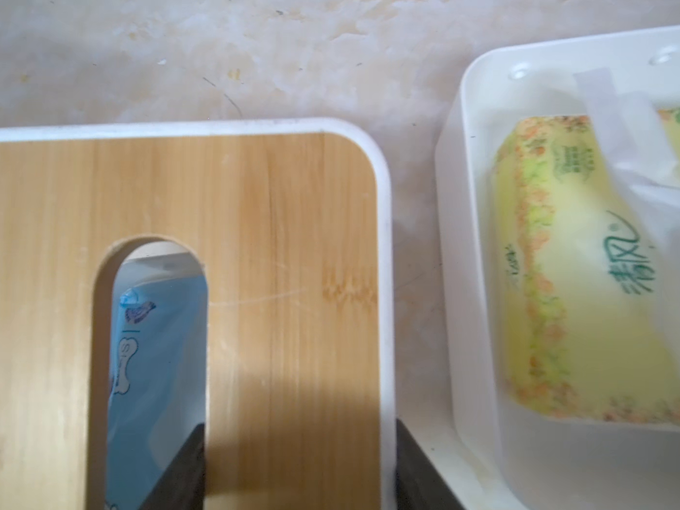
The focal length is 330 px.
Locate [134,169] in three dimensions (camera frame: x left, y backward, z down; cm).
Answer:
(5.5, -8.0, -2.1)

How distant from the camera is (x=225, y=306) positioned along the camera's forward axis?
0.077 m

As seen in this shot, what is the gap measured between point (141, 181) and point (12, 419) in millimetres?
65

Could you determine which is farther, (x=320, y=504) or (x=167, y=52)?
(x=167, y=52)

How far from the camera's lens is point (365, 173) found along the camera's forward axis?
0.085 metres

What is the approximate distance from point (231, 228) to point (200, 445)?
0.050m

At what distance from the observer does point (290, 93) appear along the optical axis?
23.6 cm

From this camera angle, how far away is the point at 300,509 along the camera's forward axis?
70 millimetres

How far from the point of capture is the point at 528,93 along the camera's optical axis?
0.190 metres

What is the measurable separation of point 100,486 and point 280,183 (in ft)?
0.287

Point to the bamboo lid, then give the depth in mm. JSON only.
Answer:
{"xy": [278, 217], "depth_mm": 81}

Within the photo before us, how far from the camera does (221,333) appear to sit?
76 mm

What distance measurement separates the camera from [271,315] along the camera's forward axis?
78 millimetres

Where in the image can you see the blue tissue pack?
(152, 357)

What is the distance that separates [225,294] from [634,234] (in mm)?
163

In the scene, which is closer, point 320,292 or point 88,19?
point 320,292

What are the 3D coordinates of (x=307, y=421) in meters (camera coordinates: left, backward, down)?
(0.008, -0.074, 0.036)

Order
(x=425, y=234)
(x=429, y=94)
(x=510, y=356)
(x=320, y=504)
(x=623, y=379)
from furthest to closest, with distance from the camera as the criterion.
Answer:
(x=429, y=94) > (x=425, y=234) > (x=510, y=356) > (x=623, y=379) > (x=320, y=504)

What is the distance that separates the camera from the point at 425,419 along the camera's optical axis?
185mm
